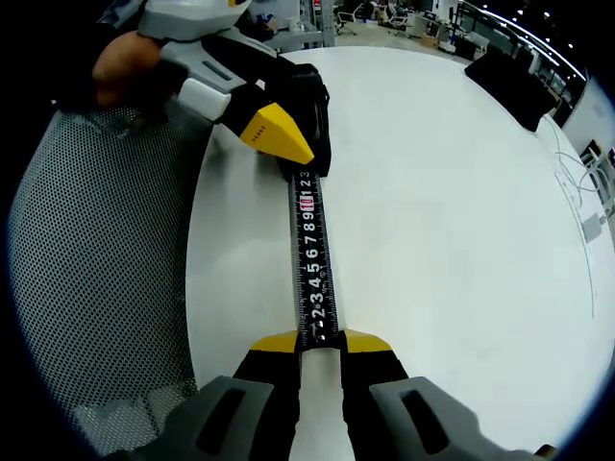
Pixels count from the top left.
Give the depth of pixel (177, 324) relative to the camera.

144 mm

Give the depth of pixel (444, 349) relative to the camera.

110 mm

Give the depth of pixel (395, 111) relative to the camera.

206 mm

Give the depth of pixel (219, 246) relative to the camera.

158 mm

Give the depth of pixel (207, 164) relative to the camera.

198 mm

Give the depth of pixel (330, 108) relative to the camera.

215 mm

